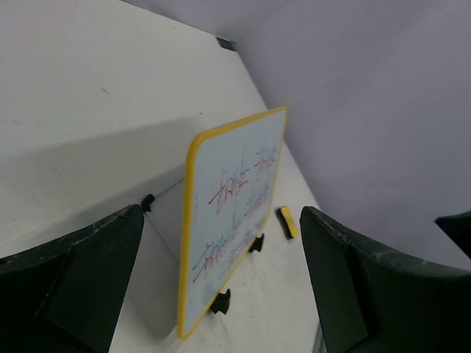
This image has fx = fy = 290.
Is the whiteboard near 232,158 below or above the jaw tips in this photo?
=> above
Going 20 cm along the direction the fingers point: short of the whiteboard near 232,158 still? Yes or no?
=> no
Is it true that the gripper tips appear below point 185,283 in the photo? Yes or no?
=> no
